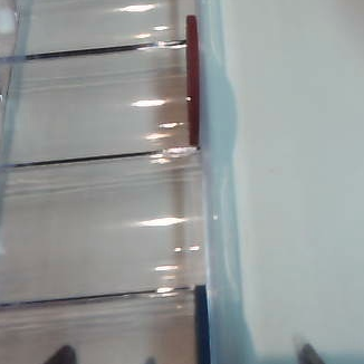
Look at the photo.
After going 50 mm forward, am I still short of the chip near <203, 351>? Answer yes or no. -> no
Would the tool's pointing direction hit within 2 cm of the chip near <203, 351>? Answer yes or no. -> no
